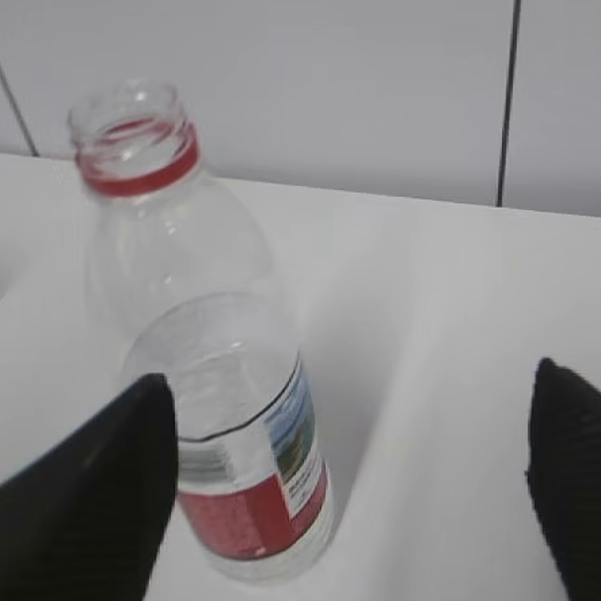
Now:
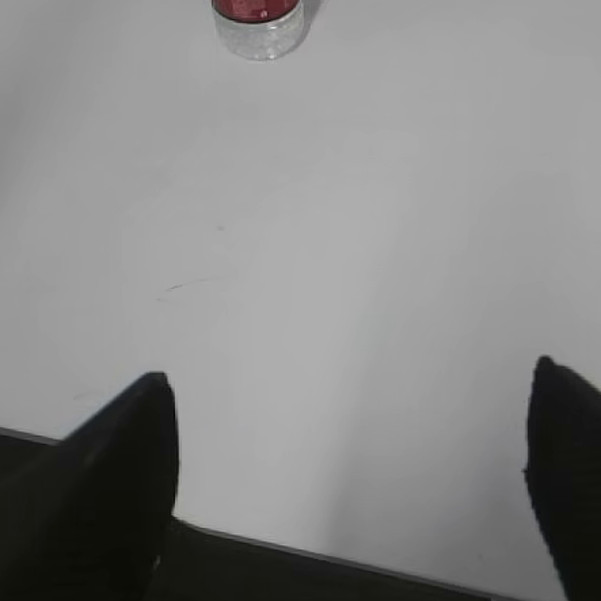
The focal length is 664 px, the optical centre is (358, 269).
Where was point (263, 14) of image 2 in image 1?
[261, 550]
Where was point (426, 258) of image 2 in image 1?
out of view
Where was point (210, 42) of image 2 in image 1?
[194, 542]
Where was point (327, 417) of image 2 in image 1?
out of view
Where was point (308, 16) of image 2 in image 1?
[345, 485]
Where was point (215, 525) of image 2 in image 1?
out of view
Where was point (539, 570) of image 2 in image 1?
out of view
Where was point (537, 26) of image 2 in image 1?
out of view
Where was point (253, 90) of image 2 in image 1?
out of view
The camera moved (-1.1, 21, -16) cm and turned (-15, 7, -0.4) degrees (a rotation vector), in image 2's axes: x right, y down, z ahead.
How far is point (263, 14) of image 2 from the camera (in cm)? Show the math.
Same point in image 1: (261, 550)
Lens distortion: small
With the camera's turn undone = (261, 550) rotated by (15, -7, 0.4) degrees = (185, 365)
Shift in y = 365 - 14 = 351 px
Pixels from centre = 365 - 269 = 96 px
Depth = (focal length * move down - pixels from centre * move ahead) / shift = (664 * 21 - 96 * (-16)) / 351 = (13944 - (-1536)) / 351 = 15480 / 351 = 44.1 cm
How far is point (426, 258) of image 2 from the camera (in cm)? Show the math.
Same point in image 1: out of view, so can't triangulate
Depth by eye: about 39.1 cm
